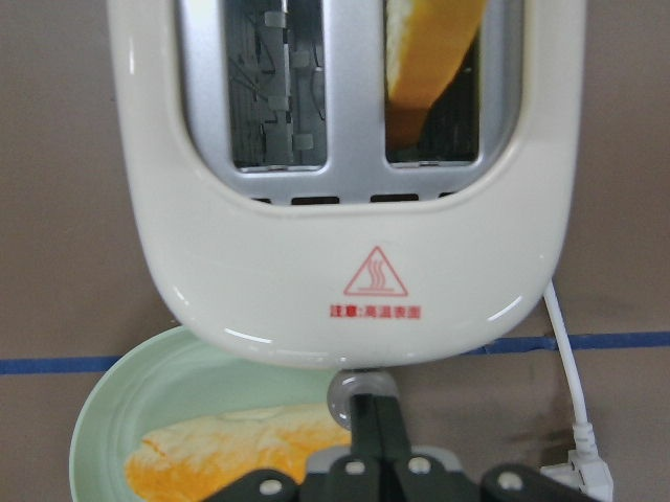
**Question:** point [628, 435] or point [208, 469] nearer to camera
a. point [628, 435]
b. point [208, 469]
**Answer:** b

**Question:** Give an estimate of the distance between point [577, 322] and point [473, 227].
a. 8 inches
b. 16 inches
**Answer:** a

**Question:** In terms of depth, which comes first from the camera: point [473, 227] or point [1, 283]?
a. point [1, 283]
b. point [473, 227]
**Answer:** b

